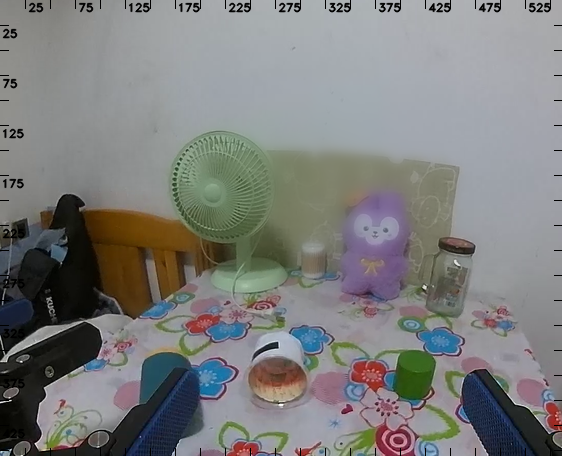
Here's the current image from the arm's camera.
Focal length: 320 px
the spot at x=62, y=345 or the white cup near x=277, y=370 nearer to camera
The spot at x=62, y=345
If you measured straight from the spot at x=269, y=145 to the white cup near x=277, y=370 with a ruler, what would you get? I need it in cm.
52.6 cm
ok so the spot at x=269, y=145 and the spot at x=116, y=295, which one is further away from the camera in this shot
The spot at x=116, y=295
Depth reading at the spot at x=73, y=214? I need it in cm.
91.5 cm
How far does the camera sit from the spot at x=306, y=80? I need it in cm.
68.3 cm
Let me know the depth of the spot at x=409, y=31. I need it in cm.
57.4 cm
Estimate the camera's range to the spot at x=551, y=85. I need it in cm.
46.9 cm
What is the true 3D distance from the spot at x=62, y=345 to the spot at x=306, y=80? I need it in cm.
71.2 cm
